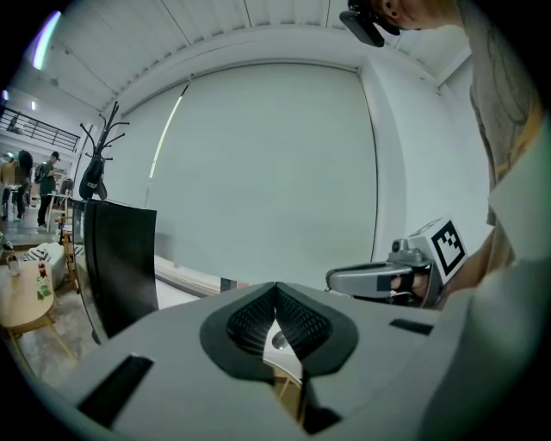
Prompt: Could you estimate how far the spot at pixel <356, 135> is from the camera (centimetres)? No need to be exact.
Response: 72

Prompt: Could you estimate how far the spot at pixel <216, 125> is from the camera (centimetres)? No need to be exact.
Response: 81

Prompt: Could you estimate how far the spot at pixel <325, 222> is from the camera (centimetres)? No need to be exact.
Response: 72

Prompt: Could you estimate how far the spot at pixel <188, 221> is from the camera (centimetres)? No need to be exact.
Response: 81

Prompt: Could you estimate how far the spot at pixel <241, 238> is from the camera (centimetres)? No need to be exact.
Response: 76

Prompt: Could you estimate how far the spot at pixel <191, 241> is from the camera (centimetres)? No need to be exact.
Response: 80

